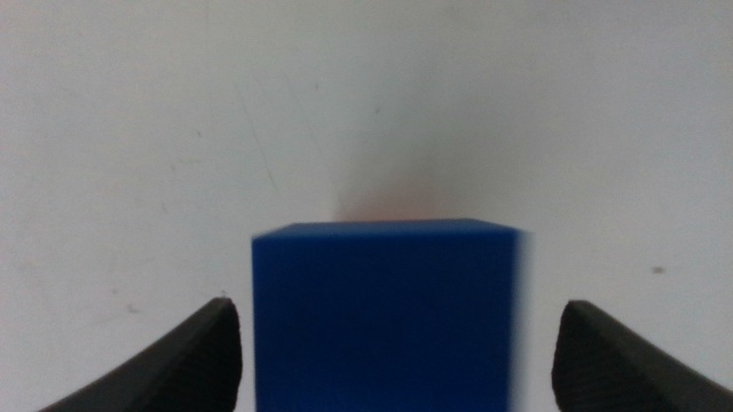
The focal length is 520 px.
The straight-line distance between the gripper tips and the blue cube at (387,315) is 2.5 cm.
